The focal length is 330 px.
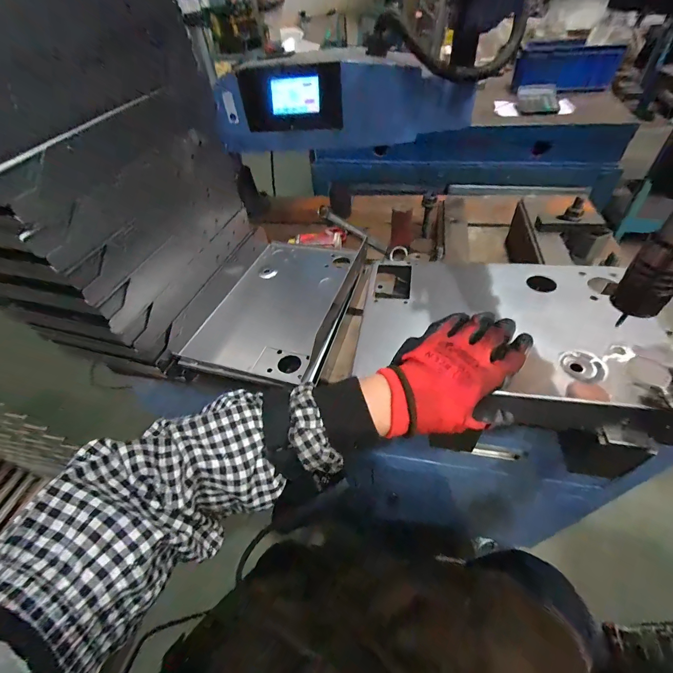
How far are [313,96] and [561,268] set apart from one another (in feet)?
1.864

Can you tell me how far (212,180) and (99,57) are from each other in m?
0.173

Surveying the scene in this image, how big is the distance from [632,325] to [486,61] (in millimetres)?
528

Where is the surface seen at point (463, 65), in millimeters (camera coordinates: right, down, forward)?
(228, -486, 588)

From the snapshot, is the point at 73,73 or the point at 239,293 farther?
the point at 239,293

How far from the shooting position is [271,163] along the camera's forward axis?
2.949 ft

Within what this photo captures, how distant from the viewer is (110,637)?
0.610ft

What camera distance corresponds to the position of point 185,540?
0.715 ft

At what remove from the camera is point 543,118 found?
104.7 cm

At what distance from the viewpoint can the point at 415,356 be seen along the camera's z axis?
29.5 cm

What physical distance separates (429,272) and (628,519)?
91.8cm

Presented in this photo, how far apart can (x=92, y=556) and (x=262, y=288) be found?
44.3cm

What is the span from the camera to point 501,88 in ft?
4.306

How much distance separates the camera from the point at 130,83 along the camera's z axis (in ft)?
1.487

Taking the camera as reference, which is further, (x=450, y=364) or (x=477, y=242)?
(x=477, y=242)

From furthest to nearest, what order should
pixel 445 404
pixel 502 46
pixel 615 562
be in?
pixel 615 562 > pixel 502 46 > pixel 445 404

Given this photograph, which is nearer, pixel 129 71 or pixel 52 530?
pixel 52 530

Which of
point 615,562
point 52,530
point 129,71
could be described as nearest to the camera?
point 52,530

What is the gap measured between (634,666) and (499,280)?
0.934 meters

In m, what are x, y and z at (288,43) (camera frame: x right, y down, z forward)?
(-0.188, -1.137, 1.270)

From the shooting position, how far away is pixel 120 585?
0.185m

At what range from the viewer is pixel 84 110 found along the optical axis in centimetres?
39.6

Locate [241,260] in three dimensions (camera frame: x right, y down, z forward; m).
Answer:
(-0.170, -0.136, 0.589)
